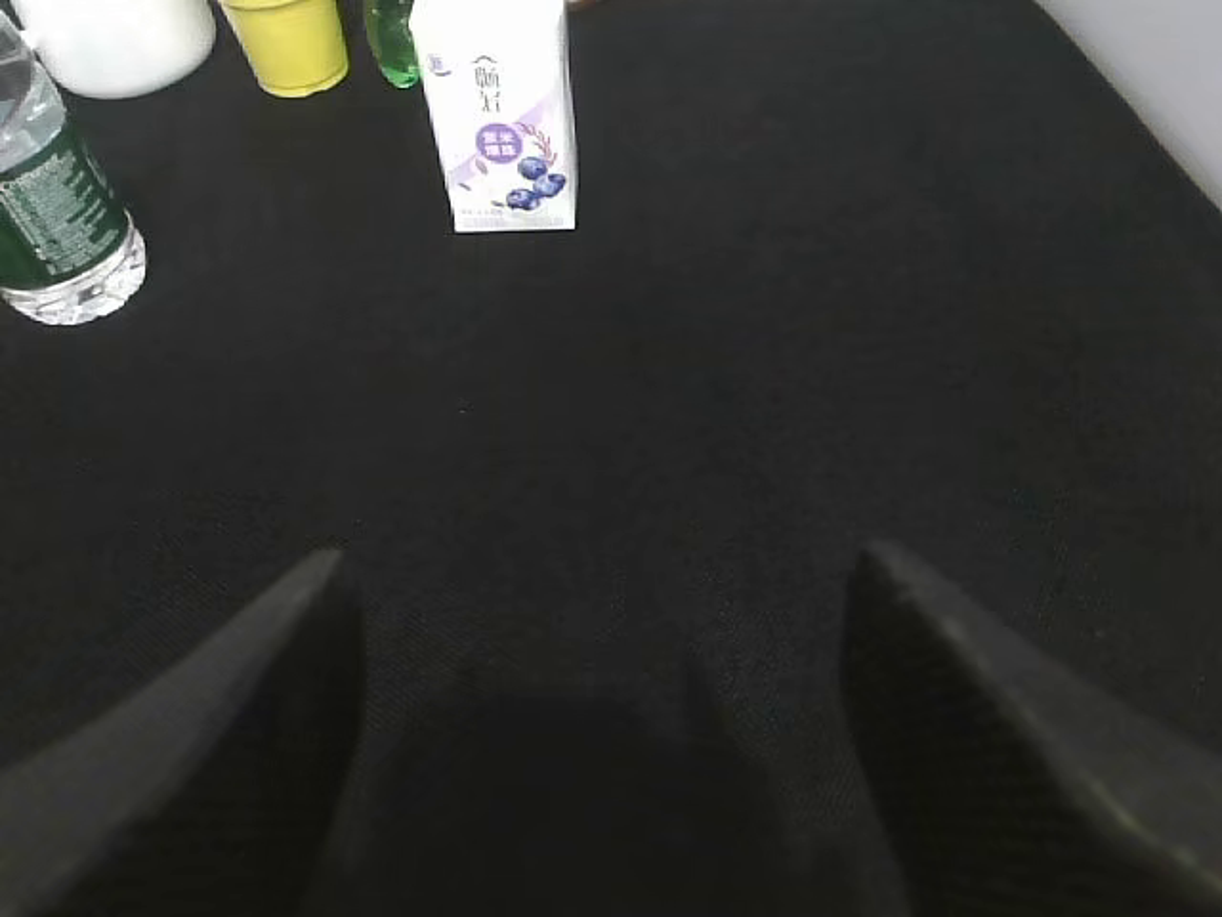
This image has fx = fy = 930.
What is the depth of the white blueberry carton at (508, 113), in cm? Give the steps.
Real span ≈ 5.6 cm
Endpoints: (429, 120), (574, 109)
Span in pixels = √((574 − 429)² + (120 − 109)²) = 145 px
Distance = focal length × real span / span in pixels = 930 × 5.6 / 145 = 35.9 cm
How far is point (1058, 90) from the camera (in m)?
0.439
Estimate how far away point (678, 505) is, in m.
0.315
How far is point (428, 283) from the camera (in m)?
0.382
